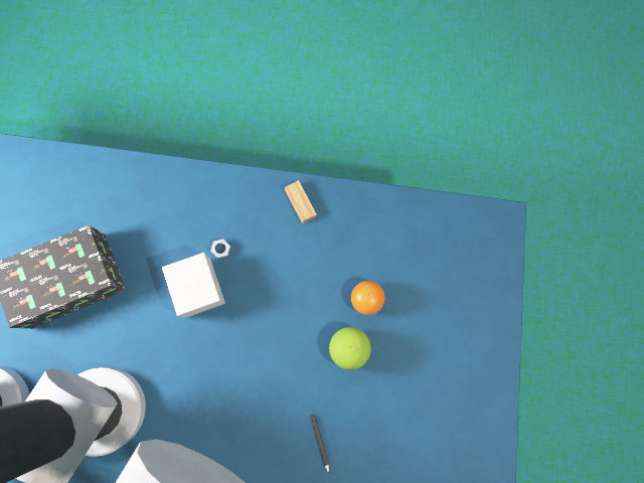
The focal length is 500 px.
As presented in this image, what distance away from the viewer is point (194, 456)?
1.282ft

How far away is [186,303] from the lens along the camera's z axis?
85.4 centimetres

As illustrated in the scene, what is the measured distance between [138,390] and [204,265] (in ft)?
0.807

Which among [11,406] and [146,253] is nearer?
[11,406]

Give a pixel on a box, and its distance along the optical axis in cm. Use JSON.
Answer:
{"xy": [57, 278], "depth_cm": 84.6}

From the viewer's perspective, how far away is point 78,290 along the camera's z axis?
2.768 ft

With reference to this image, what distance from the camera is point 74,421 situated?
0.667 m

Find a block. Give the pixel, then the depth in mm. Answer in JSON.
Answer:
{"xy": [300, 201], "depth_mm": 955}

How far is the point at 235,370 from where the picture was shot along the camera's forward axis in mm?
906

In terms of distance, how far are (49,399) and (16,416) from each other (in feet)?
0.339

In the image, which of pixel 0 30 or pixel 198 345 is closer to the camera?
pixel 198 345

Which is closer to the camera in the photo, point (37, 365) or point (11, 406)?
point (11, 406)

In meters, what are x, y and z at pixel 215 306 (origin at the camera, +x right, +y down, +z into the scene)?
(-0.195, 0.119, 0.918)

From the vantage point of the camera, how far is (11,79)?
169.9cm

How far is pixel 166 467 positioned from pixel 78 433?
16.40 inches

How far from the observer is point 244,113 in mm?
1722

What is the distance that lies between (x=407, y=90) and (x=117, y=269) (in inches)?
48.75

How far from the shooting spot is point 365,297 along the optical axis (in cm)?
88.9

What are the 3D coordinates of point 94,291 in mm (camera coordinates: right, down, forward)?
(-385, 84, 845)

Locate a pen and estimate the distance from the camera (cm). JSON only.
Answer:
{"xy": [320, 442], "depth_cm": 88.3}
